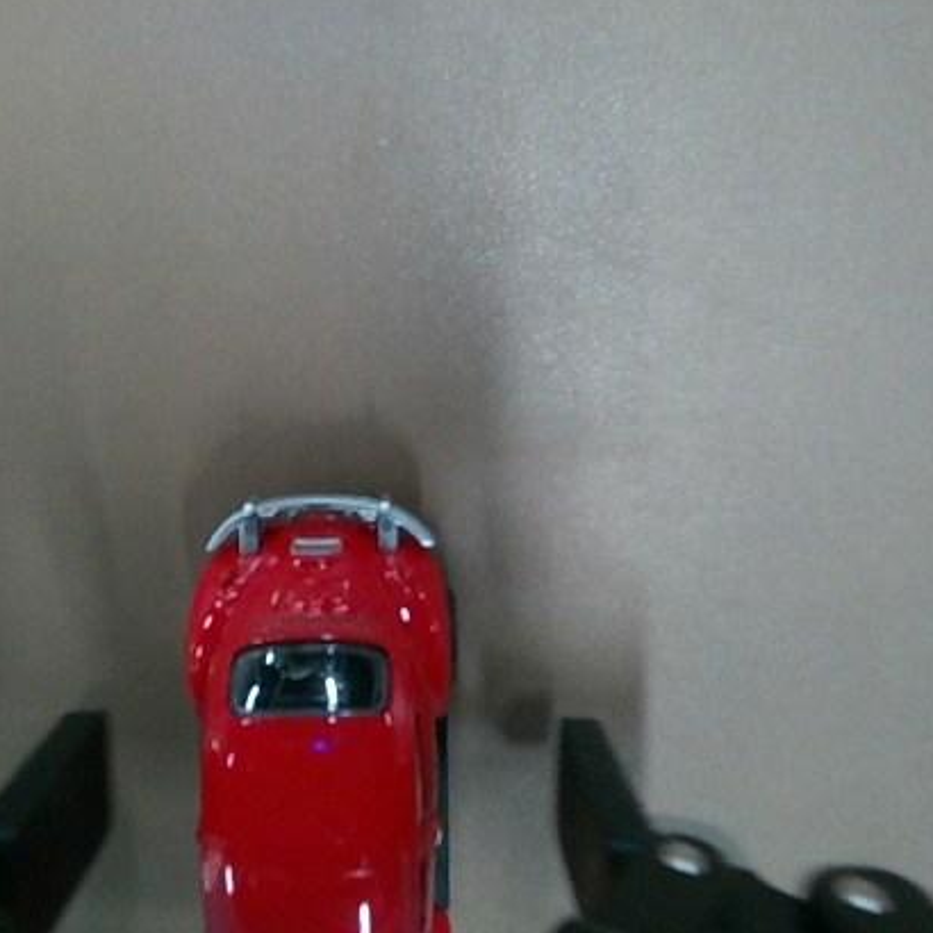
The glossy red beetle toy at pixel (319, 779) sits 12.3 centimetres from the camera.
